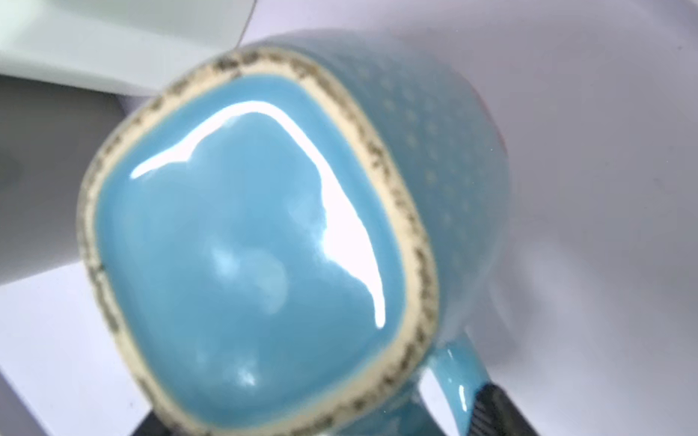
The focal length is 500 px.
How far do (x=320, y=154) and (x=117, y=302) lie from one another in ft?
0.11

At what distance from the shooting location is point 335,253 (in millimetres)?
67

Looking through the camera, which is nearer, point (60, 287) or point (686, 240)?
point (686, 240)

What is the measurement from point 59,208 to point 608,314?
17.7cm

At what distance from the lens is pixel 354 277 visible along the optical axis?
0.221 ft

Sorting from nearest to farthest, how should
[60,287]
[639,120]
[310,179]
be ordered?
[310,179] → [639,120] → [60,287]

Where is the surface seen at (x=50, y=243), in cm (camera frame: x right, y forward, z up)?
(-10.1, 17.1, -0.7)

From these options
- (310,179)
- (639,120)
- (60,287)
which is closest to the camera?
(310,179)

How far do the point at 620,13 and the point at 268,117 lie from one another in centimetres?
13.1

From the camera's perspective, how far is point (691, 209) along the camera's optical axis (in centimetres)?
15.2

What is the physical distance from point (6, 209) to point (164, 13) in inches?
2.79

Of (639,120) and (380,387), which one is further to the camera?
(639,120)

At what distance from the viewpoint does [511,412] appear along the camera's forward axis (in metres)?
0.09

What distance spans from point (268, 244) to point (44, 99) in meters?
0.13

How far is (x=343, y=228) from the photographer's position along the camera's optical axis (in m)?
0.07

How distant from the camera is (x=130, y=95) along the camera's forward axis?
0.583 ft

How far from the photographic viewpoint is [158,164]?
2.70 inches

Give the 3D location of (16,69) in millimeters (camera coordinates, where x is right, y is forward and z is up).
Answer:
(-89, 127, 37)

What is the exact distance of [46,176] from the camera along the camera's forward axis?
0.511 feet

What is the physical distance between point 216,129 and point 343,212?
20mm

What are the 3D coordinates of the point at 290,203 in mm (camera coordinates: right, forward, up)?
(-8, 67, 2)

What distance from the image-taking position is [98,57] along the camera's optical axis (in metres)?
0.13

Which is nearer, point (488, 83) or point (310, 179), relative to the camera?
point (310, 179)
